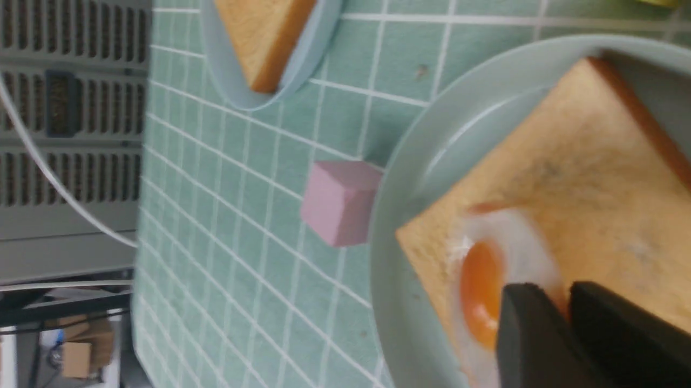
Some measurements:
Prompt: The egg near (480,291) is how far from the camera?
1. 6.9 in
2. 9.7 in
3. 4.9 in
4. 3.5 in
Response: 1

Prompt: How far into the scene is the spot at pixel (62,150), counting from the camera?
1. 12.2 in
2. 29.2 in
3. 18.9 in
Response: 2

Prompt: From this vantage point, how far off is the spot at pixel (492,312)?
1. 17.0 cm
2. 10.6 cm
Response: 1

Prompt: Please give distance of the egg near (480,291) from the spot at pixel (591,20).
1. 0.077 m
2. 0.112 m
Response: 2

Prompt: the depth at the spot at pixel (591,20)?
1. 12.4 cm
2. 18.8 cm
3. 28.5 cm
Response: 2

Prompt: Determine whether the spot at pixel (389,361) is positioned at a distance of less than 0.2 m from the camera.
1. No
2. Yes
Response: 1

